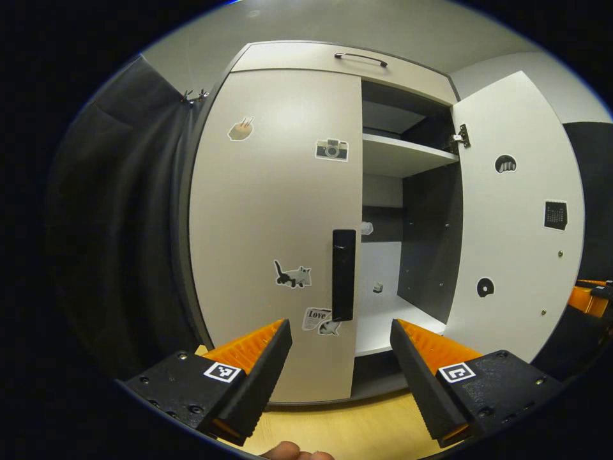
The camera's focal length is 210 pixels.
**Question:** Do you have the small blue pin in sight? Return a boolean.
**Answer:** false

